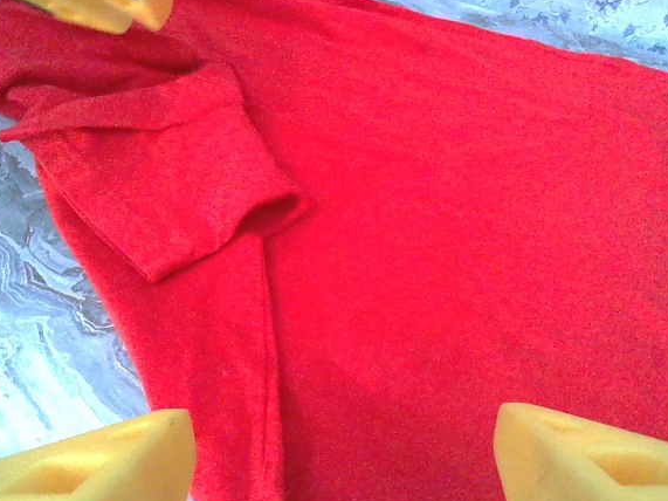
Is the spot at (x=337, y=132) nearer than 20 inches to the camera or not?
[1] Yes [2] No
1
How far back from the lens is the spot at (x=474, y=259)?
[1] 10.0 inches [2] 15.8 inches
1
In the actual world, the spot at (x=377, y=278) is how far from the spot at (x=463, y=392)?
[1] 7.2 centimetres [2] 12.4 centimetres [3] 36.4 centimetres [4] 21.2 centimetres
1
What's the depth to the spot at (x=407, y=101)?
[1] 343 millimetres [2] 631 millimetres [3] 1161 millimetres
1
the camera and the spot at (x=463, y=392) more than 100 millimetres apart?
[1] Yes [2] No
1
